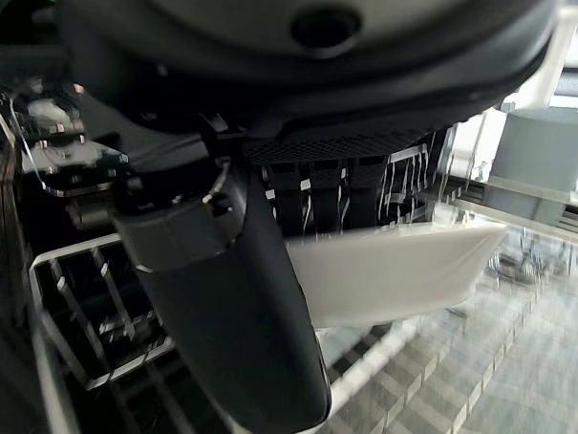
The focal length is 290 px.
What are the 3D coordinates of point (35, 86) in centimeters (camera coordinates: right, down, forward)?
(-11.7, -6.0, 13.5)

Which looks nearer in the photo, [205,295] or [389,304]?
[205,295]

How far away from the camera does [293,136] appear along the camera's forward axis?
63 mm

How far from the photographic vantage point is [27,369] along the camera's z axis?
0.153m

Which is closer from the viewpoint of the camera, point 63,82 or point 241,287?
point 241,287

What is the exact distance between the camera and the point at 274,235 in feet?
0.233

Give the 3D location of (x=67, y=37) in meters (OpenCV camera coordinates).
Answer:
(-0.039, -0.031, 0.051)

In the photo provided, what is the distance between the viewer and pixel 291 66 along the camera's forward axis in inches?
1.93

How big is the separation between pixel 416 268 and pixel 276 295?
71 mm

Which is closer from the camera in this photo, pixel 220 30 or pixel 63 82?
pixel 220 30

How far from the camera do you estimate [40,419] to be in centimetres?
15.4

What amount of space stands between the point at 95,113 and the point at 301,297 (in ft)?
0.213

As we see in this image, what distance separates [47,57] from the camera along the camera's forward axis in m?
0.134

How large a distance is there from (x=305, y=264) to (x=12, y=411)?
175 mm

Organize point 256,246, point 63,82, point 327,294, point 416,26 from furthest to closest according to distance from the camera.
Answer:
point 63,82
point 327,294
point 256,246
point 416,26

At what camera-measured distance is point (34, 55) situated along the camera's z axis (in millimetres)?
131

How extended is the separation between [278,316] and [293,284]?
0.010m

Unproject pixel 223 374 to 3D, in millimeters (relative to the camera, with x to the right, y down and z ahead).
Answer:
(-17, 40, 72)

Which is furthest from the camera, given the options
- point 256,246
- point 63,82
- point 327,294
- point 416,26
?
point 63,82

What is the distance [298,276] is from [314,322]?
0.97 inches

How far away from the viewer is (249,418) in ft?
0.261

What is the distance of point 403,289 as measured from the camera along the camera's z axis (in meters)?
0.118
